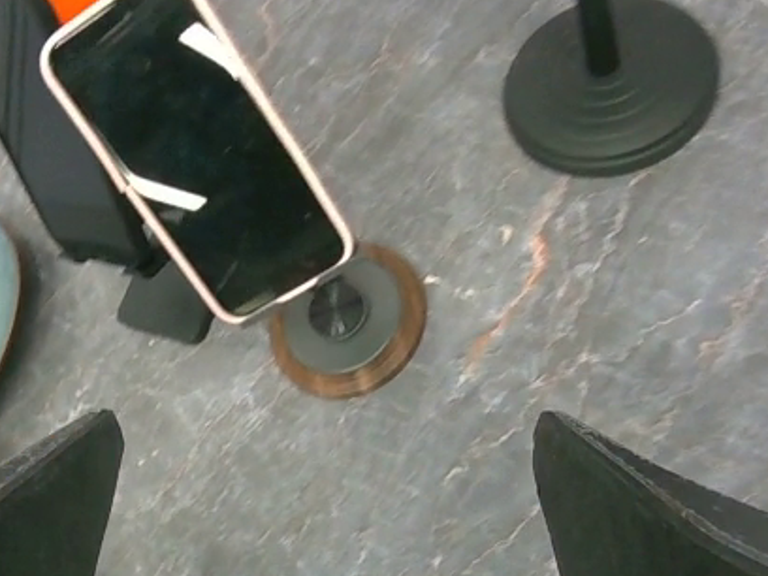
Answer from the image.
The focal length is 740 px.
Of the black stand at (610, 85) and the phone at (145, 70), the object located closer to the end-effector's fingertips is the phone.
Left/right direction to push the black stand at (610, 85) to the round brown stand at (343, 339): left.
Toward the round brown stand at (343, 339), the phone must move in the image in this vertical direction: down.
